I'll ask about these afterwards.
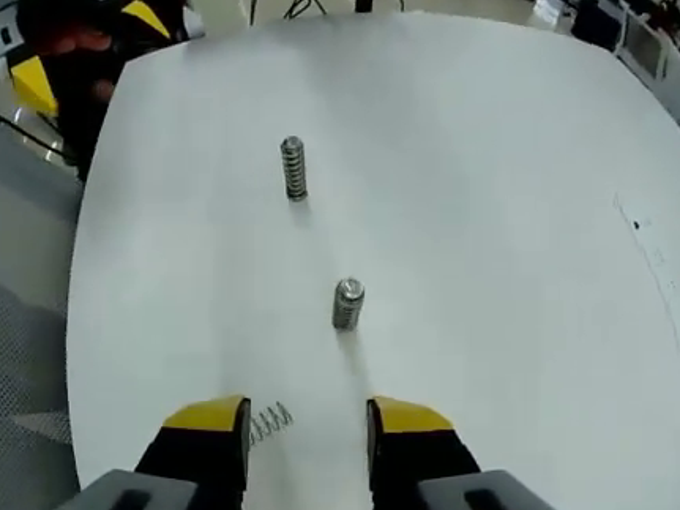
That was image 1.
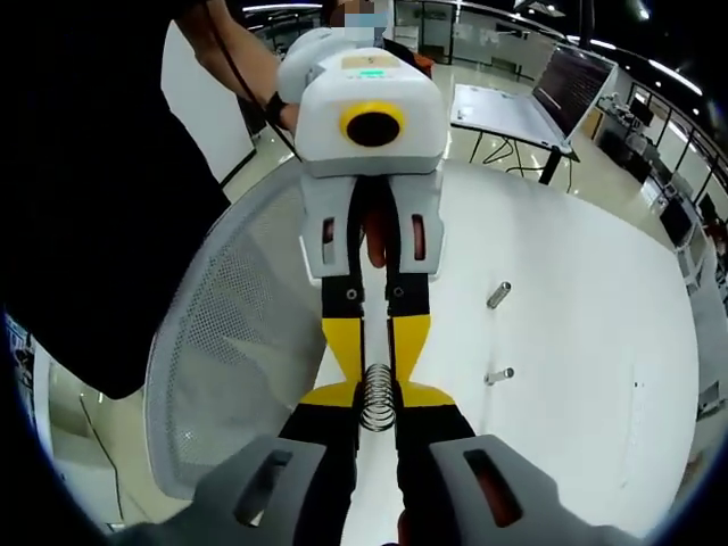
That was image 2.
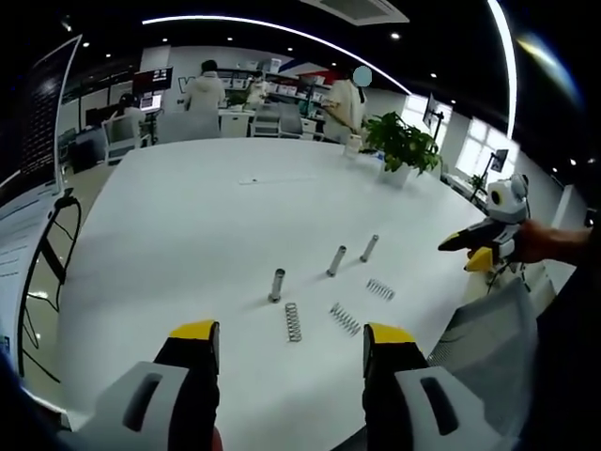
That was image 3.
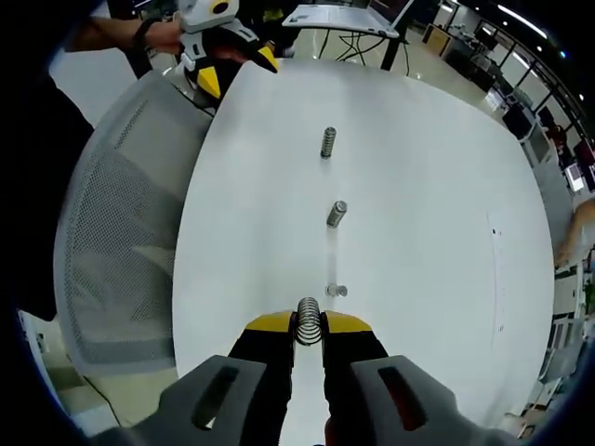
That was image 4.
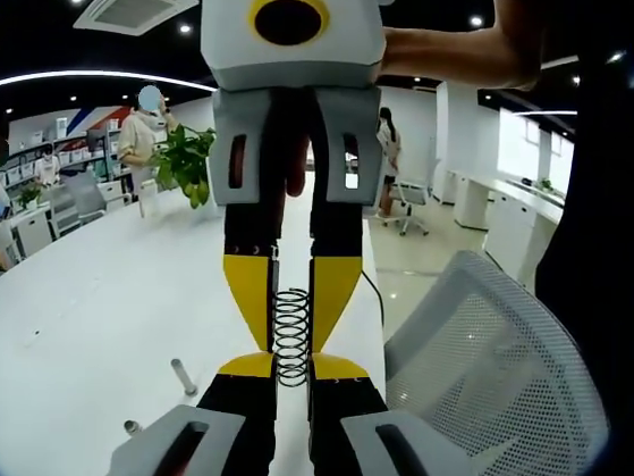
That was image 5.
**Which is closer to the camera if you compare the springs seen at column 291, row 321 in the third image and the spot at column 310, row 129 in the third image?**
The springs seen at column 291, row 321 in the third image

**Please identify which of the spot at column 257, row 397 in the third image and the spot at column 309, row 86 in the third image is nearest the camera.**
The spot at column 257, row 397 in the third image

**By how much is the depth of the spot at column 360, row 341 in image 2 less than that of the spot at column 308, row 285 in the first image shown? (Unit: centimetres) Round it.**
11cm

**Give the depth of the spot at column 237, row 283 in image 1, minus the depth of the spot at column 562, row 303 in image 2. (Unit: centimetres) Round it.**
-8cm

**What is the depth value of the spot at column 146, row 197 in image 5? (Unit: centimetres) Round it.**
75cm

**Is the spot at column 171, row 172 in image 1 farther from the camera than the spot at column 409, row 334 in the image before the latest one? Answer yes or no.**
Yes

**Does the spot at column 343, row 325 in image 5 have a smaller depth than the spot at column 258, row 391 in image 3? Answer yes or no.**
No

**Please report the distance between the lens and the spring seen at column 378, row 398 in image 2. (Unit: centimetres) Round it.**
11cm

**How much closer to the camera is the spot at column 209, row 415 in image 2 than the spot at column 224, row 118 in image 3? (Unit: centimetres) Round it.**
227cm

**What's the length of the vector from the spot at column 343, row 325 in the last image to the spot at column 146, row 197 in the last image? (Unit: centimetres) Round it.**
86cm

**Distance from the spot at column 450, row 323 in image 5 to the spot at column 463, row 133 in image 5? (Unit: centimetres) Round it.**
482cm

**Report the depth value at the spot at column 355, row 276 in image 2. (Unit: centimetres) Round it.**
13cm

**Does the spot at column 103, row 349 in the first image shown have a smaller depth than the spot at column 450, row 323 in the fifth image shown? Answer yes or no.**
Yes

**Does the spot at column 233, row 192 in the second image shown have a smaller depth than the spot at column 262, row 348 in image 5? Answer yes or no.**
No

